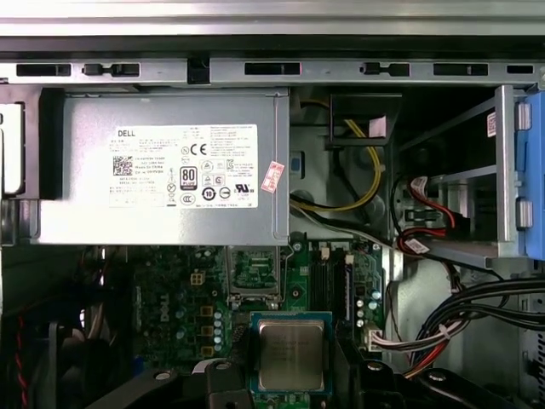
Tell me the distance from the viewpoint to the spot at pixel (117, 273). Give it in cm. approximately 28.1cm
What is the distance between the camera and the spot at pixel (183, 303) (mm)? approximately 313mm
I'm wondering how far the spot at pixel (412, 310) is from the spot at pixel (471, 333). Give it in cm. approximately 6.5cm
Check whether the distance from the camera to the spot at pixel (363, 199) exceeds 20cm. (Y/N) Y
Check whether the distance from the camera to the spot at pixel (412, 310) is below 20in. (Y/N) Y
